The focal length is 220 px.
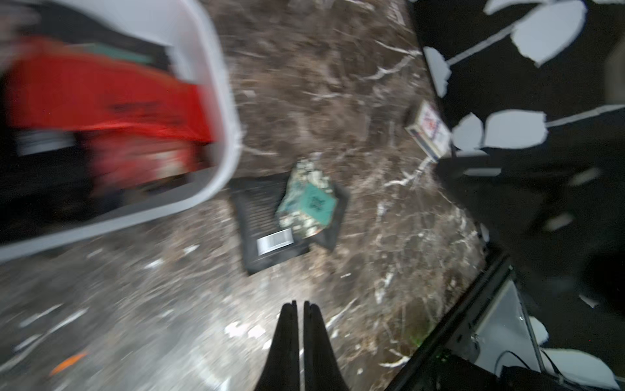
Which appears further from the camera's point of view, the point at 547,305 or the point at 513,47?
the point at 547,305

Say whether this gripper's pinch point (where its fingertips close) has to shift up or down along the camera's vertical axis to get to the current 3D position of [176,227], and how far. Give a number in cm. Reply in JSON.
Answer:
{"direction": "up", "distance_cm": 1.9}

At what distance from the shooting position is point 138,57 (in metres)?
0.181

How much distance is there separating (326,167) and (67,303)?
0.835ft

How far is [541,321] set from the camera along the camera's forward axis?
1.556ft

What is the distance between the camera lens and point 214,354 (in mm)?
198

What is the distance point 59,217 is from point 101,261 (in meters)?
0.040

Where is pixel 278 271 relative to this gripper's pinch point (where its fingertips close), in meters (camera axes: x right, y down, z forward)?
(-0.030, 0.031, 0.140)

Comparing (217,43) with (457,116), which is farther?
(457,116)

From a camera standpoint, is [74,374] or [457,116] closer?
[74,374]

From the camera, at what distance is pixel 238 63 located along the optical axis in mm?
241

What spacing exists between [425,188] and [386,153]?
3.94 inches

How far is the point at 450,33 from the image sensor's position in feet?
1.453

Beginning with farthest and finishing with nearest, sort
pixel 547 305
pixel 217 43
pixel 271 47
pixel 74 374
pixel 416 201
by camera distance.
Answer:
pixel 547 305, pixel 416 201, pixel 271 47, pixel 217 43, pixel 74 374

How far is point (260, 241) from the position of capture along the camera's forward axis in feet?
0.740

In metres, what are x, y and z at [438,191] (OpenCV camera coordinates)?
(0.235, 0.003, 0.390)

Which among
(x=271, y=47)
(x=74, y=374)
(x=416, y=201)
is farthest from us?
(x=416, y=201)

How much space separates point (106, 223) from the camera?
0.125m

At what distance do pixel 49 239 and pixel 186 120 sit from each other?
0.349 ft

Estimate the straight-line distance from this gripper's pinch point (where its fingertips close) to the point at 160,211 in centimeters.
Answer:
10.9

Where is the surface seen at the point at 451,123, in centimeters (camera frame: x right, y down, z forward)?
(32.4, -13.9, 49.1)

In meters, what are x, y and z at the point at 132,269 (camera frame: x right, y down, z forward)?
(-0.141, 0.060, 0.178)

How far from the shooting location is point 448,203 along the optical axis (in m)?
0.401

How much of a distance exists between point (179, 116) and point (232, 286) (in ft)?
0.491

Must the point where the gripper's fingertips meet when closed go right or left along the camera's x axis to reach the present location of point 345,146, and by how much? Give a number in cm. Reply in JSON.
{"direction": "right", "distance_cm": 5.2}

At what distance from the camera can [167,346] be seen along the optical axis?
0.182m

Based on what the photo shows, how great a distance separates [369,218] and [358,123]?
0.128 metres
